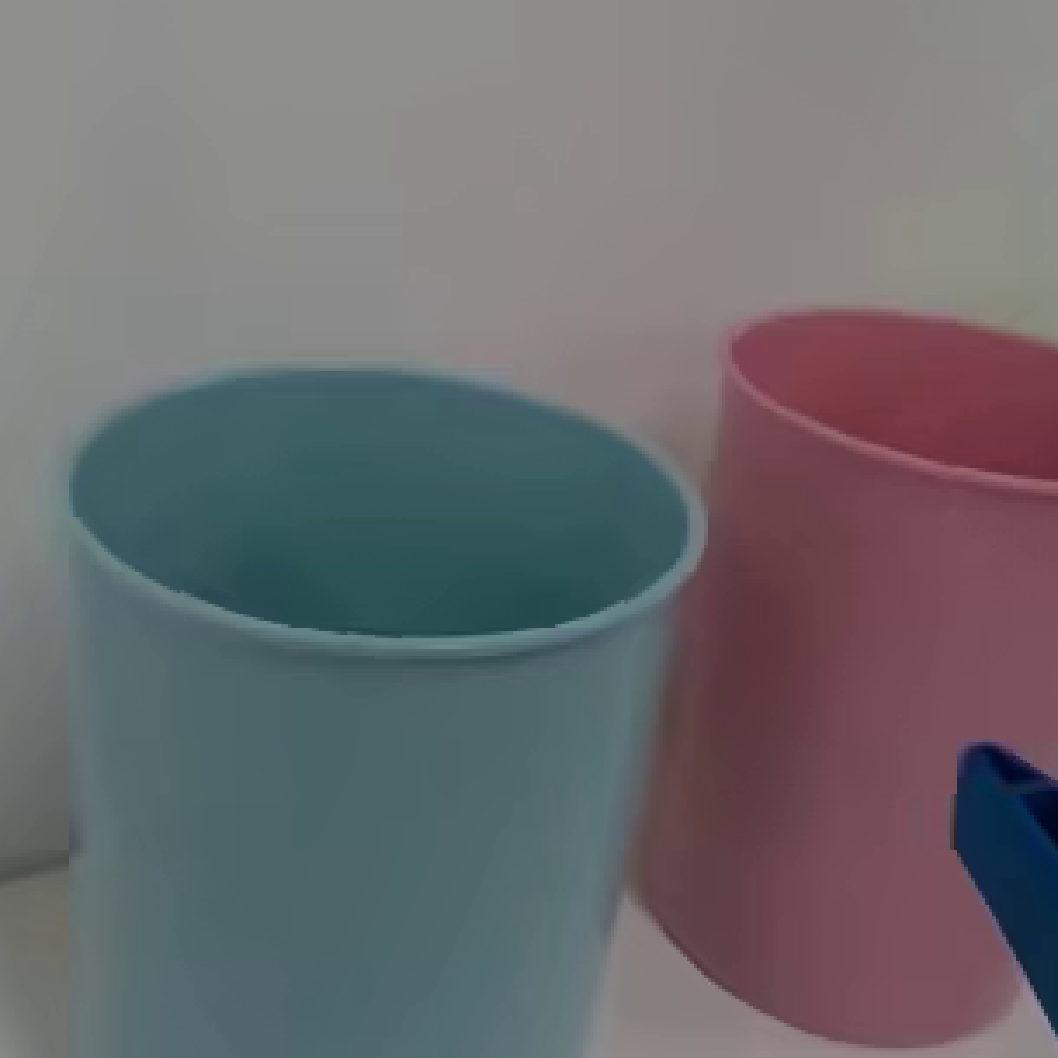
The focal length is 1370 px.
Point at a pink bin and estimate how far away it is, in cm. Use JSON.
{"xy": [889, 549], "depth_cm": 41.2}
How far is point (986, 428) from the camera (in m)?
0.52
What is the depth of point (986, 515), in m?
0.40
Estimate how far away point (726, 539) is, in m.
0.46
